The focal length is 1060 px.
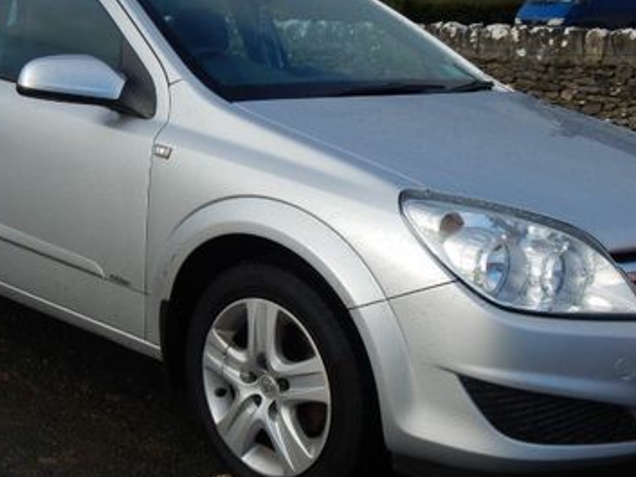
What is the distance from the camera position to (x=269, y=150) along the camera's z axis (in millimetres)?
3083

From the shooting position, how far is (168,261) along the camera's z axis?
3.27m

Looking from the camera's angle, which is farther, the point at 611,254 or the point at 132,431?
the point at 132,431

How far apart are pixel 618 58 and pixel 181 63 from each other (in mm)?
8481

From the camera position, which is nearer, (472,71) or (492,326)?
(492,326)

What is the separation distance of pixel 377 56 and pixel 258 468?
172 centimetres

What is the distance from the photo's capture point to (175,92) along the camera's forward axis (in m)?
3.36

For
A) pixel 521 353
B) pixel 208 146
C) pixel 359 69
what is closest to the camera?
pixel 521 353

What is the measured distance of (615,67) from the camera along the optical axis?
11036mm

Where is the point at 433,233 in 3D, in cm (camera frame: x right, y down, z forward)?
(29, -1, 271)

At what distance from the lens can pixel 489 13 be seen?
130ft

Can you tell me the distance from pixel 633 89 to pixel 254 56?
807cm

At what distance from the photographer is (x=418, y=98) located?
12.2ft

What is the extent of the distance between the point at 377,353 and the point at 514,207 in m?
0.52

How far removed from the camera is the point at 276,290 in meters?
2.97

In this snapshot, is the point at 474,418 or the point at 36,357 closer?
the point at 474,418

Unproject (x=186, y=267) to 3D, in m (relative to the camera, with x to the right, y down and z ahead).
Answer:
(-0.41, 0.09, 3.26)

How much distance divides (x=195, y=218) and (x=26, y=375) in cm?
137

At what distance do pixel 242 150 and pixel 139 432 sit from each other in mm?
1146

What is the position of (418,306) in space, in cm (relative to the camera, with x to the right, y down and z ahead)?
(25, 17, 267)

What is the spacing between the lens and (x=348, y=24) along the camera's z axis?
421cm

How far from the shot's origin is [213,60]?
3.51 meters

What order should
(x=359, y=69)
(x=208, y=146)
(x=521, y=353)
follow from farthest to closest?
(x=359, y=69), (x=208, y=146), (x=521, y=353)
